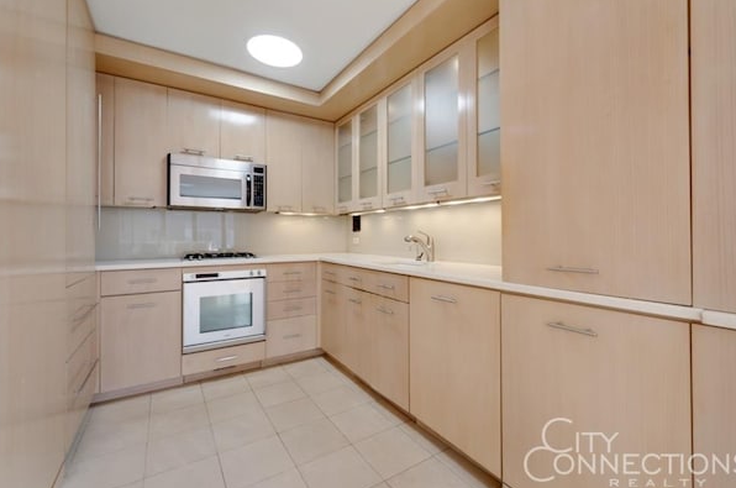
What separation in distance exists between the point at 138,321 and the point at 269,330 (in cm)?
93

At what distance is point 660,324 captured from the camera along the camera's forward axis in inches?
35.8

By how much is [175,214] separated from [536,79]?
2.91m

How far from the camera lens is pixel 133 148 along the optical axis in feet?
8.27

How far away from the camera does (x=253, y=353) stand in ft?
8.77

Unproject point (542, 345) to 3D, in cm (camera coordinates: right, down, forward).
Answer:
(67, 38, 121)

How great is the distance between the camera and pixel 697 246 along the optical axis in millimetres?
854

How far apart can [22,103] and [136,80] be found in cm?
187

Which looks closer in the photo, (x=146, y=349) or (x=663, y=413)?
(x=663, y=413)

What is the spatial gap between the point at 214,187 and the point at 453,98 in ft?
6.63

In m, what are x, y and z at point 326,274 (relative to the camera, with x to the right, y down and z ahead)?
(-0.37, 0.27, 2.85)

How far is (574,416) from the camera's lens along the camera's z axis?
1108mm

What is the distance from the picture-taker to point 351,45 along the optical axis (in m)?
2.24

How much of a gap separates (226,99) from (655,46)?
9.74 ft

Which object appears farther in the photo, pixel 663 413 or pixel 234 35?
pixel 234 35

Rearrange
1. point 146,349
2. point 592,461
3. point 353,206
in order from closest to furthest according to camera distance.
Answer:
point 592,461 < point 146,349 < point 353,206

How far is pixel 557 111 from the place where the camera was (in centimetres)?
117

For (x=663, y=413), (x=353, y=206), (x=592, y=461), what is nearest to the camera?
(x=663, y=413)

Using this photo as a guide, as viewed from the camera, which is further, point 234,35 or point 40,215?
point 234,35

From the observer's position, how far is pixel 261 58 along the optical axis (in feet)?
7.82

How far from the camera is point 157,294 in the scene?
232cm

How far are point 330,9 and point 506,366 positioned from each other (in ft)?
7.10

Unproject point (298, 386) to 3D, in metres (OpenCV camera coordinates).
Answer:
(-0.53, 1.08, 2.44)
